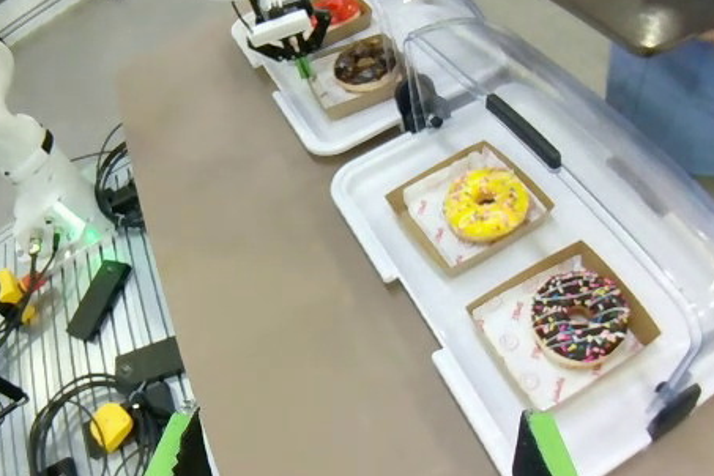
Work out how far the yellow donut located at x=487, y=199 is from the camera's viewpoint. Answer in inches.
Depth: 24.0 inches.
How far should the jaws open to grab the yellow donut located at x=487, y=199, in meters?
Somewhere near 0.089 meters.
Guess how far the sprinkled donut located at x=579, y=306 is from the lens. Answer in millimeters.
Looks like 498 millimeters.
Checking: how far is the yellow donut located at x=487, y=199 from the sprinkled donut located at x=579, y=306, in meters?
Around 0.169 meters, point to point.
